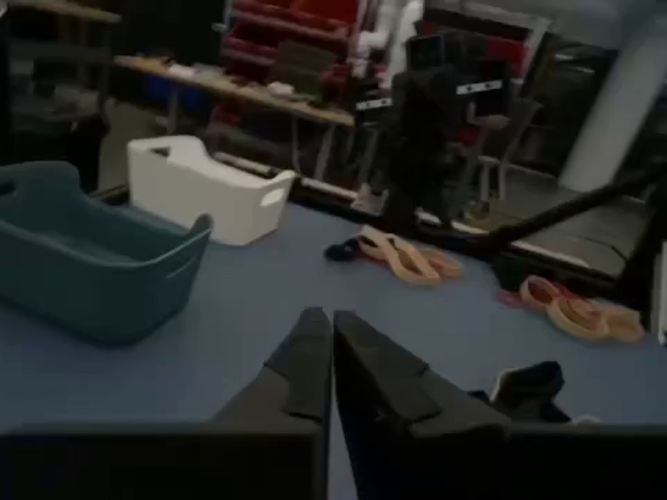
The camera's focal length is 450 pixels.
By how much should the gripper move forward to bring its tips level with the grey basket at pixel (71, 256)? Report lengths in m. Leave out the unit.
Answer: 0.188
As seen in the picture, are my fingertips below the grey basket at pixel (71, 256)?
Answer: yes
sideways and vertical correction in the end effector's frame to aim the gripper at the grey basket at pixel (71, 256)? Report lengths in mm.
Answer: left by 161, down by 50
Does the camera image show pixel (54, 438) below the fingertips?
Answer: yes
